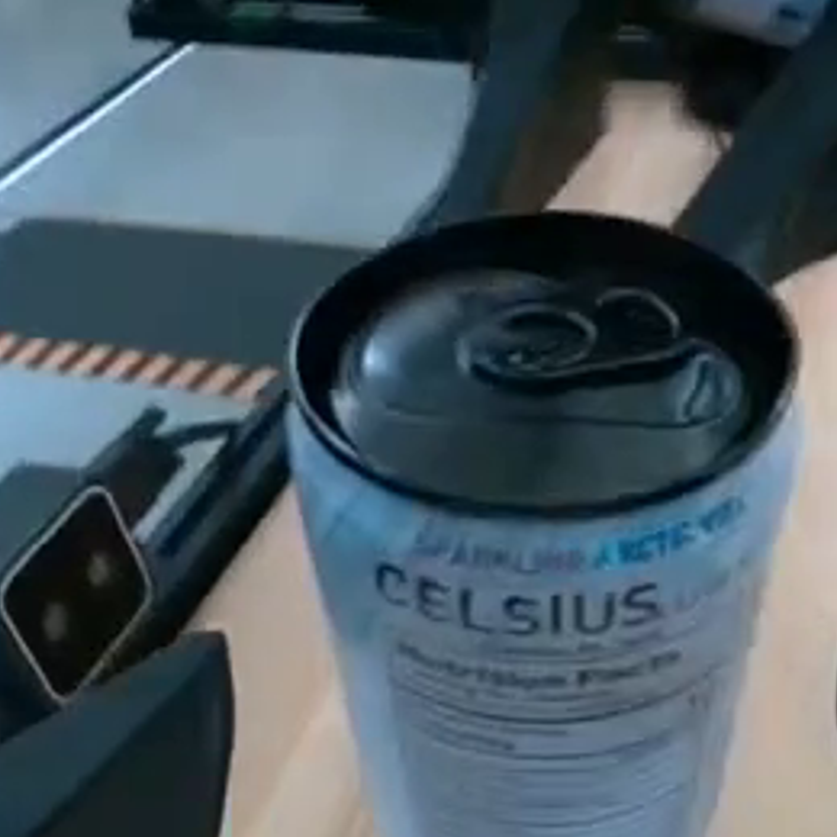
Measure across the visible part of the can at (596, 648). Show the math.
True size ≈ 4.7 cm
Opposite edges: (336, 648), (748, 648)
Apparent size = 748 - 336 = 412 px
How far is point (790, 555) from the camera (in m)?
0.299
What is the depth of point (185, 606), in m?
0.300
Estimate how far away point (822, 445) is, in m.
0.331
